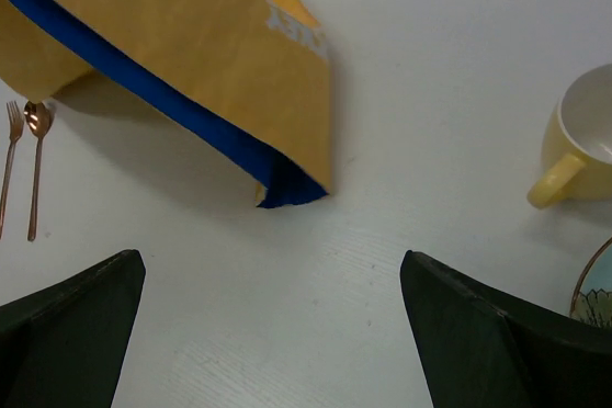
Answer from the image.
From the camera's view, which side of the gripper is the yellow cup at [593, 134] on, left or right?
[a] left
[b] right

b

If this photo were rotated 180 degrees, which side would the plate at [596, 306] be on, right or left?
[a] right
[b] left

b

